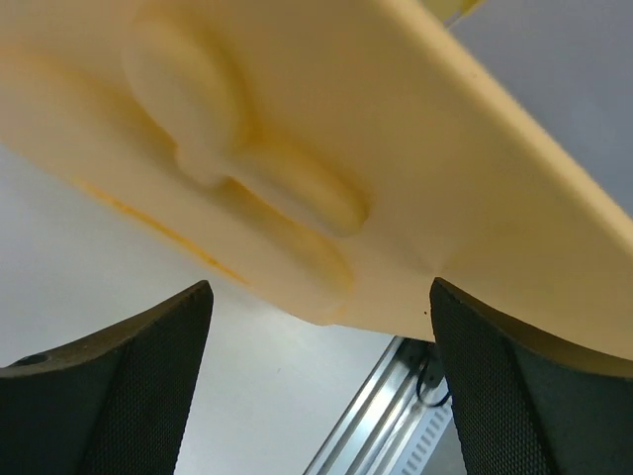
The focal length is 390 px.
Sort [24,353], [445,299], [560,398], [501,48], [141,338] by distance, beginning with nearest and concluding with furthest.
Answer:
1. [560,398]
2. [141,338]
3. [445,299]
4. [24,353]
5. [501,48]

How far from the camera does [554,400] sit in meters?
0.07

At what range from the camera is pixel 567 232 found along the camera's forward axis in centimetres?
9.1

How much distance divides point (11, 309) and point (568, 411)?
1.287 feet

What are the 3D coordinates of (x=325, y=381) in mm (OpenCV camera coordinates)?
(4, 157, 427)

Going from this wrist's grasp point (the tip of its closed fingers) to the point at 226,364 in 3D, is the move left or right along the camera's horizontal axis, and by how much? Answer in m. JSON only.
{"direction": "left", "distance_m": 0.094}

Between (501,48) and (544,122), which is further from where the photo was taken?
(544,122)

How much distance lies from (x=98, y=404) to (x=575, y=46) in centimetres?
58.0

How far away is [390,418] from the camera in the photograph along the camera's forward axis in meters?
0.46

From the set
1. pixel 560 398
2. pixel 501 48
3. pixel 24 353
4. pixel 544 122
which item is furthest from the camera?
pixel 544 122

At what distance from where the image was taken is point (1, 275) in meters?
0.32

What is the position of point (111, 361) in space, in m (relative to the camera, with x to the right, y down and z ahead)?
(-0.043, 0.025, 0.078)

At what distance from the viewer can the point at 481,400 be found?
99 mm

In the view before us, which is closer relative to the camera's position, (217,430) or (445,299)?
(445,299)

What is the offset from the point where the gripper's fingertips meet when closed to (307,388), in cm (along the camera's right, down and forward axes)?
(-1.4, 14.2, 26.8)

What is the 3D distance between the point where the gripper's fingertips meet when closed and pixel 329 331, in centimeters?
29.8

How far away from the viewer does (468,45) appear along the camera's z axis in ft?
1.74

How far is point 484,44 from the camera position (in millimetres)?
519

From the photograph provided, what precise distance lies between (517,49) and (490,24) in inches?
1.94

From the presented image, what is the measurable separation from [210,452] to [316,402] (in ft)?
0.38

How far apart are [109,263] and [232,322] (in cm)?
12.7

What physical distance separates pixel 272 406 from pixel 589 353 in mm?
368

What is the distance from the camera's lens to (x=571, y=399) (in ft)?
0.20

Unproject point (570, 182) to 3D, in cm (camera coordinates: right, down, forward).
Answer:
(5.3, -1.2, 8.1)

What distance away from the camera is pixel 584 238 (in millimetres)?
91

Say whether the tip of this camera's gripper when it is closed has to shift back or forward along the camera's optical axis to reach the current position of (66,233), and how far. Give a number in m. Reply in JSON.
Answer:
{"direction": "forward", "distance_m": 0.191}

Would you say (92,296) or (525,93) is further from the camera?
(525,93)
